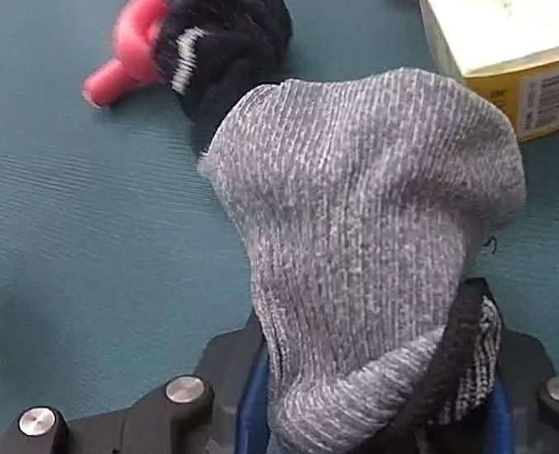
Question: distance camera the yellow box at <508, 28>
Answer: 126mm

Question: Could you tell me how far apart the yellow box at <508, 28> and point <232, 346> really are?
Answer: 112mm

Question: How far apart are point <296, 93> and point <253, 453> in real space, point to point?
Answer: 71mm

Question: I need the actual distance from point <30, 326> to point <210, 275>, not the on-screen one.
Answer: 97mm

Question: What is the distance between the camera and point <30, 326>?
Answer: 210mm

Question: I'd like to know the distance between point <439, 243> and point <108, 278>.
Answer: 150mm

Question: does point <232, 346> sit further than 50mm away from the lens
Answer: Yes

